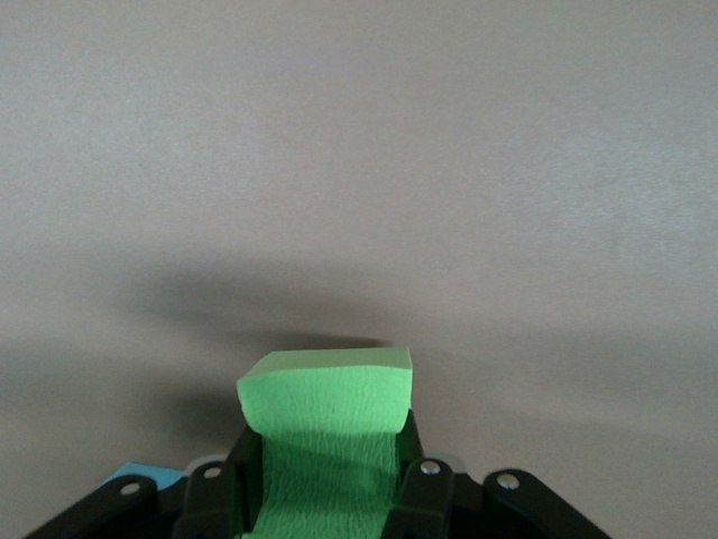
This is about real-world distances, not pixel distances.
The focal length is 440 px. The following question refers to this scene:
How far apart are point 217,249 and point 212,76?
89mm

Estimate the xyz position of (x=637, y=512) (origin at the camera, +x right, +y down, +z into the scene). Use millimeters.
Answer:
(135, 118, 211)

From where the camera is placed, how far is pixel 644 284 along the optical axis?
20.2 cm

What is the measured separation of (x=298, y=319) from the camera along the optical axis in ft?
0.738

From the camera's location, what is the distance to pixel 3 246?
9.74 inches

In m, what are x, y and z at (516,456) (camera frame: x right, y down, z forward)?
(0.078, 0.093, 0.216)

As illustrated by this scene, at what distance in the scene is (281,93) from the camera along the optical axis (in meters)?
0.219

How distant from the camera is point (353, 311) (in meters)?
0.221

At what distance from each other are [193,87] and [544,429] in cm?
24.9

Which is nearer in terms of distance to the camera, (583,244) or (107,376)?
(583,244)

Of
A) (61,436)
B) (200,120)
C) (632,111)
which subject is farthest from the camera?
(61,436)

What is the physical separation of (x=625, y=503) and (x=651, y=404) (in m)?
0.051

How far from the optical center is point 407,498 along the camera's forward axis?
0.333ft

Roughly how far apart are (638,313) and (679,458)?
0.239 ft

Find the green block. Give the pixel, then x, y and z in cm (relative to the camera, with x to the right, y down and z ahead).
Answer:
[327,431], at (-1.1, 4.9, 13.3)

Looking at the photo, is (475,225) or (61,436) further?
(61,436)

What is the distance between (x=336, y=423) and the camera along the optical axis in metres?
0.133

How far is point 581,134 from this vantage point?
20.1 cm
